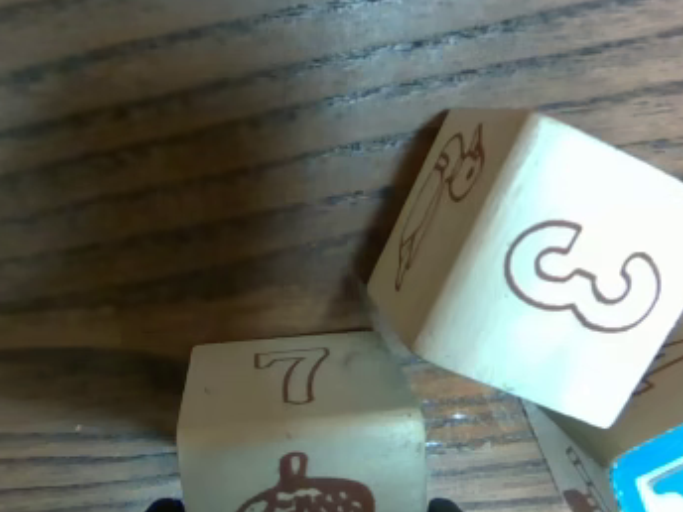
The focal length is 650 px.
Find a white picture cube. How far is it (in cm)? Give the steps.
Pixel: (554, 245)
Opposite edges: (487, 384), (603, 143)
Size in pixels = sqrt((603 - 487)^2 + (384 - 143)^2) = 267 px
Actual size: about 3.0 cm
Distance from the camera = focal length * actual size / size in pixels = 650 * 3.0 / 267 = 7.3 cm
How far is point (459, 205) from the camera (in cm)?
7.8
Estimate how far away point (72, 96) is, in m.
0.091
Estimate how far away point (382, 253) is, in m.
0.102
